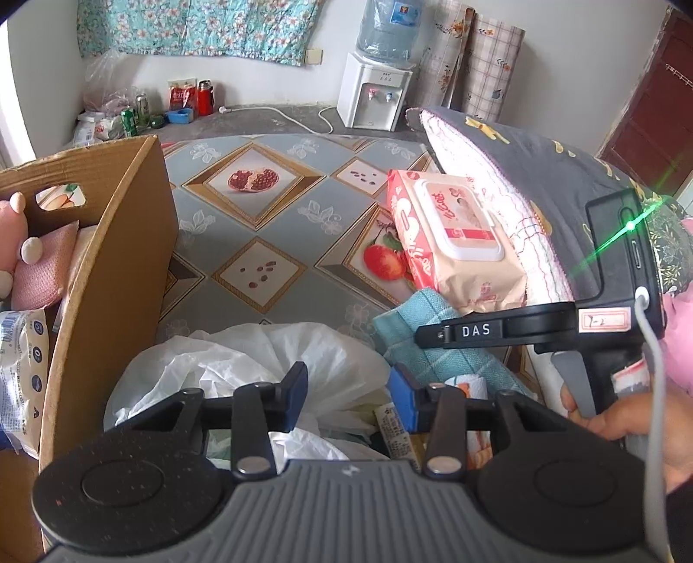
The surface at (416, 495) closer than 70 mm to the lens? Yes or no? Yes.
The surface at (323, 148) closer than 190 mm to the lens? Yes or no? No.
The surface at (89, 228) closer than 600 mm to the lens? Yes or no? Yes.
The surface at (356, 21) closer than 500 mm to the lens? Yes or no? No.
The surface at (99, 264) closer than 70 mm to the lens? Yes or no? No.
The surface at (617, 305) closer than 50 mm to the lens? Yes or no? No.
